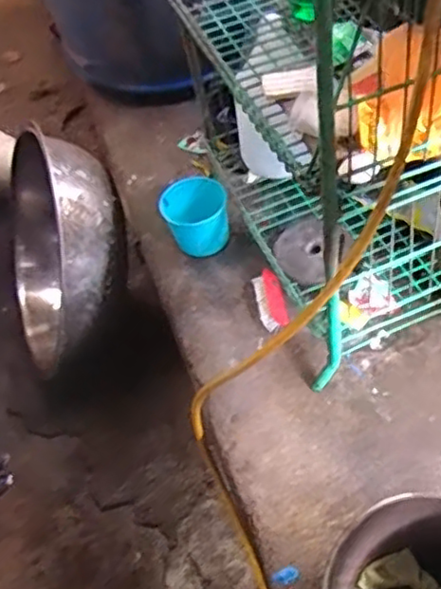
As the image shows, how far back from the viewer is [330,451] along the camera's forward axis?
102.1cm

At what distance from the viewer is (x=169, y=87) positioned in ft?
5.518

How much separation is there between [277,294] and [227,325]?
0.110 m

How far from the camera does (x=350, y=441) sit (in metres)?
1.024

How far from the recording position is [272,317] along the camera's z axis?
1.187 meters

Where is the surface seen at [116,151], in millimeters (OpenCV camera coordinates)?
(-245, -348, 1662)

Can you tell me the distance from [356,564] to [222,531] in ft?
2.566

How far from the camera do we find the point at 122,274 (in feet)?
5.786

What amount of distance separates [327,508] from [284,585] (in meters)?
0.126

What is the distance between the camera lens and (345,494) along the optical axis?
97.0 centimetres

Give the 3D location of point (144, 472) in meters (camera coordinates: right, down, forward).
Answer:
(-0.181, 0.451, 1.648)

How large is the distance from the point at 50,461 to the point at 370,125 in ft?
4.242

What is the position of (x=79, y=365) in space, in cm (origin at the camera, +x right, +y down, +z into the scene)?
(-36.5, 19.4, 178.6)

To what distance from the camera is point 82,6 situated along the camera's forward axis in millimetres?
1613

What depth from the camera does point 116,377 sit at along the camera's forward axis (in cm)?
176.0

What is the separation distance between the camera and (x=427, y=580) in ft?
2.574

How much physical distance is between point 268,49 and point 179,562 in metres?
1.113

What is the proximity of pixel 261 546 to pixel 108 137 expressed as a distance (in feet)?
3.733
